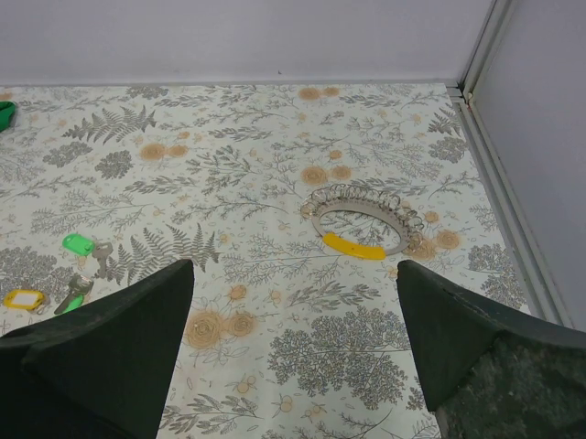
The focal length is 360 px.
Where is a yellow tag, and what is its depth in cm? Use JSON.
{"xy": [351, 249], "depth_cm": 45.3}
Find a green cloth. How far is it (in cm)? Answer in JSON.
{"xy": [6, 107], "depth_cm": 61.7}
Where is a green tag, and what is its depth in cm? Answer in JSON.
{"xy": [74, 241], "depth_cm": 46.6}
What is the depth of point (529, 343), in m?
0.066
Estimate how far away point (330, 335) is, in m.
0.392
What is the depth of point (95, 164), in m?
0.553
